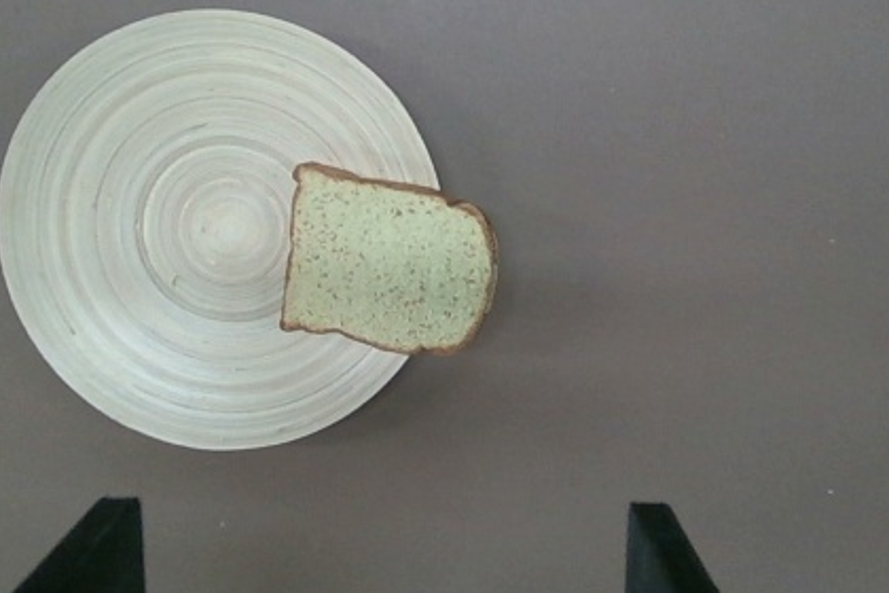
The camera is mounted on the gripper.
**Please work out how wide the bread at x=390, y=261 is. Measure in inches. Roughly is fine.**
Around 6 in.

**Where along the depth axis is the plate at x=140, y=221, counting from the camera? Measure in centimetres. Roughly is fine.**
Around 57 cm.

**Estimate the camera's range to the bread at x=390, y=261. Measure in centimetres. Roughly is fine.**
Around 54 cm.

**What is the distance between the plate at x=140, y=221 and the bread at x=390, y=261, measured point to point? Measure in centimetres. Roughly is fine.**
Around 18 cm.

